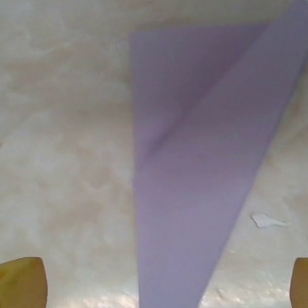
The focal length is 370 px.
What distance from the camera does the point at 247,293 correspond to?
0.587 ft

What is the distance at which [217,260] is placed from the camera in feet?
0.590

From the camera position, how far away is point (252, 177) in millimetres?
172

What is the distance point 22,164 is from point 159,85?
81 millimetres

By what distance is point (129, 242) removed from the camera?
0.187 meters

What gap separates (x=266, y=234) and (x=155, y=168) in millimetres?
61

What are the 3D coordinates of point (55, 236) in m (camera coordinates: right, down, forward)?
(-0.050, 0.042, 0.194)

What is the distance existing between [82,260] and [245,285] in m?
0.081

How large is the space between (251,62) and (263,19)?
2.0 cm

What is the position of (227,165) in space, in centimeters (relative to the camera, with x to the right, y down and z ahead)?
(3.4, 0.5, 17.4)

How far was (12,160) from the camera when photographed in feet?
0.633

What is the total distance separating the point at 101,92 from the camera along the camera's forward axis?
180mm

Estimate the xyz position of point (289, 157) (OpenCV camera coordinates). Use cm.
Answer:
(6.2, 0.1, 16.8)

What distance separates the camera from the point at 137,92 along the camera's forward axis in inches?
6.97

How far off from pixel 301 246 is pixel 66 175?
0.118 metres

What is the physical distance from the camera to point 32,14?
182 mm

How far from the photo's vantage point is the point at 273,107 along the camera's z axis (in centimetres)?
16.7
